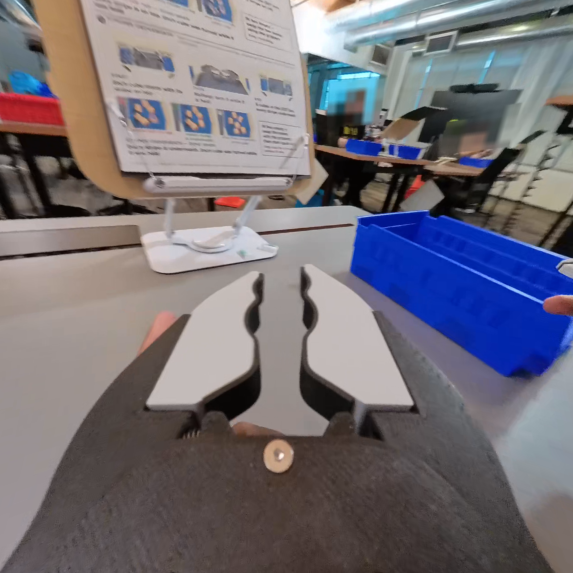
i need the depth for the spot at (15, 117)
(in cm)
115 centimeters
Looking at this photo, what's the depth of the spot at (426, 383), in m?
0.07 meters
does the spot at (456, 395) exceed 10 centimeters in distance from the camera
No
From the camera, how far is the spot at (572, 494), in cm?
20 centimeters
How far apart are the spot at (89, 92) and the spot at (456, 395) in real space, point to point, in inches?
16 inches
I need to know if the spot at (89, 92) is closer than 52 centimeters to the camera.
Yes
